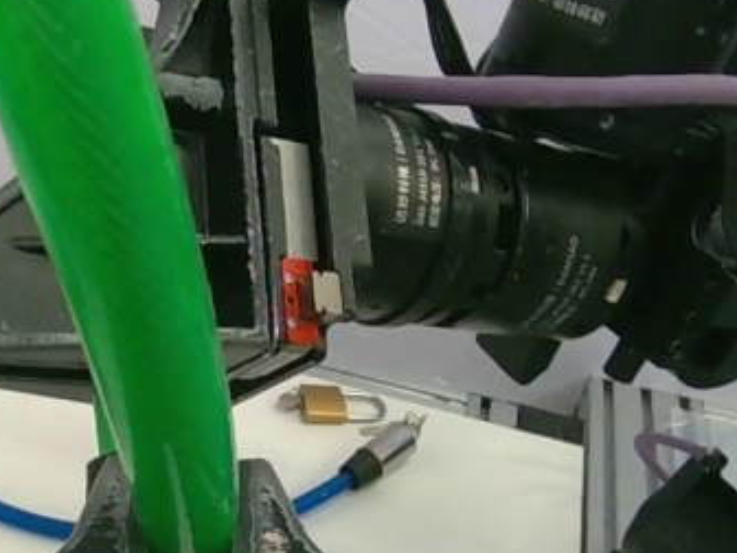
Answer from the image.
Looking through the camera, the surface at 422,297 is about 0.247 m away.
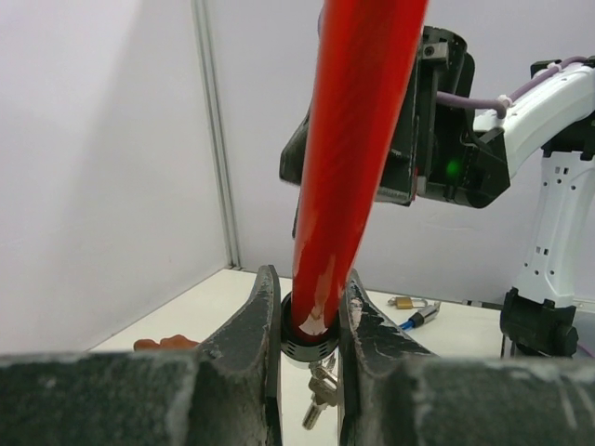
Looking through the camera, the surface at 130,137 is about 0.871 m away.
